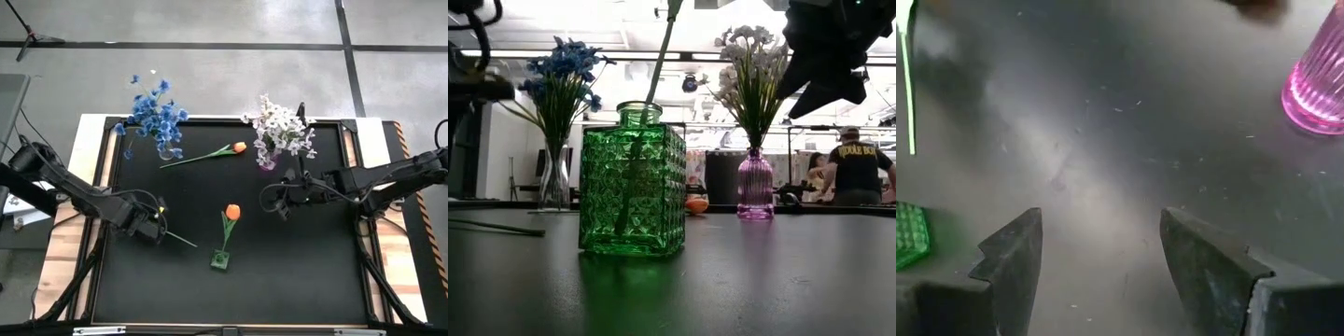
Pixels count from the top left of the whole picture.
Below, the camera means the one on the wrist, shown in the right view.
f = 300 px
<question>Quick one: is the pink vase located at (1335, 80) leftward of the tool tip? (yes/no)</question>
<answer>No</answer>
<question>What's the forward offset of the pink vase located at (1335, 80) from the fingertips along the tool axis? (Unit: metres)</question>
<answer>0.099 metres ahead.</answer>
